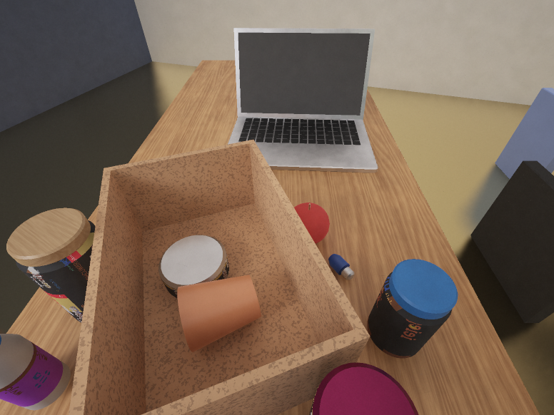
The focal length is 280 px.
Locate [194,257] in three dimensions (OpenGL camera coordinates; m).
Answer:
(-0.105, -0.063, -0.360)

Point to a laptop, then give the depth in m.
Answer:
(305,97), 0.672 m

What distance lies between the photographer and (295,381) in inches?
8.44

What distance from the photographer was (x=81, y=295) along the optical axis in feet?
0.96

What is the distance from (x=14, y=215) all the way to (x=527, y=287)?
2.61 m

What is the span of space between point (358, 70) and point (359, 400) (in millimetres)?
651

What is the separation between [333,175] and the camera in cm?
54.2

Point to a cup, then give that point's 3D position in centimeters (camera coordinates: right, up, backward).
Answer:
(216, 309), at (-6.0, -10.2, -28.2)

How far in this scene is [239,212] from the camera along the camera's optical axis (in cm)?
46.8

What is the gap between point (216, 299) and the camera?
28.7cm

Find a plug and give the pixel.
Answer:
(340, 266)

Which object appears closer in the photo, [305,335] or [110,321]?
[110,321]

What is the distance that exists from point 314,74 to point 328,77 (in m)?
0.03

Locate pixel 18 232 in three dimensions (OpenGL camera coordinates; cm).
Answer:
(-24.5, -2.4, -26.8)

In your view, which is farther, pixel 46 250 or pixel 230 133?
pixel 230 133

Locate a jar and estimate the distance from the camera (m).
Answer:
(411, 307), 0.240 m

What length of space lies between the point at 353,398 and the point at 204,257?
237mm

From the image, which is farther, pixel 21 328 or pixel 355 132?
pixel 355 132

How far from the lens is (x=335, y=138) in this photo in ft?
2.02

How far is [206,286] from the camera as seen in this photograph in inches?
11.77

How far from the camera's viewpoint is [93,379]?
0.641ft
